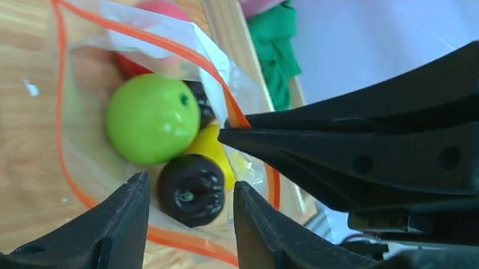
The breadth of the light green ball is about 81 millimetres.
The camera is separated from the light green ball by 293 millimetres.
